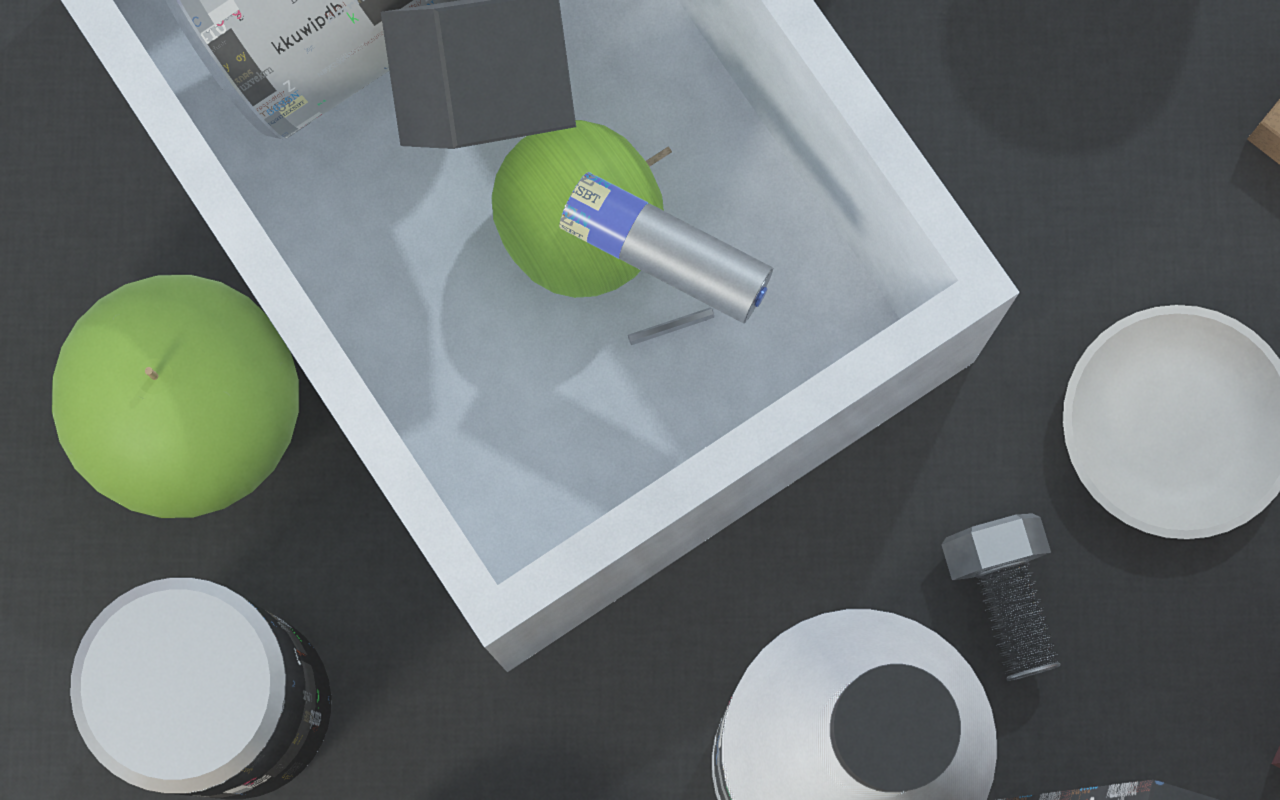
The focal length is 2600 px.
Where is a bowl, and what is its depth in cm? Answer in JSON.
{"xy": [1177, 421], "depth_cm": 92.5}
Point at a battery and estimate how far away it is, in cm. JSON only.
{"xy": [666, 247], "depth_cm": 85.3}
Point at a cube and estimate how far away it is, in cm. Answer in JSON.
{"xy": [478, 71], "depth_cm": 81.9}
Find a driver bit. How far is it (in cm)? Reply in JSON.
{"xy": [671, 326], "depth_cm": 92.9}
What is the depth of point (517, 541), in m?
0.920
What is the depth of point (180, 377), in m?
0.856
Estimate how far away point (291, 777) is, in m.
0.898
